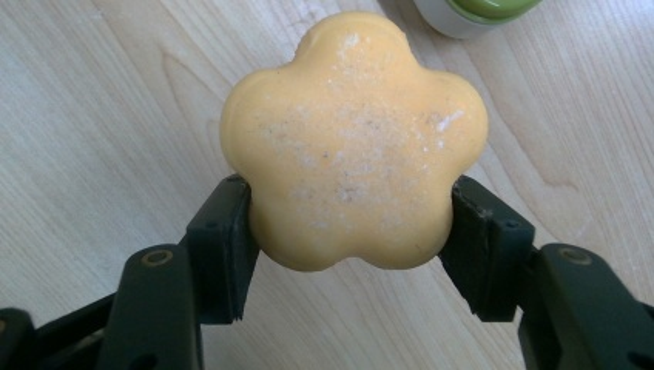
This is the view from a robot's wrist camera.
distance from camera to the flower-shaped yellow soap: 6.2 centimetres
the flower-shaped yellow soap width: 5.3 centimetres
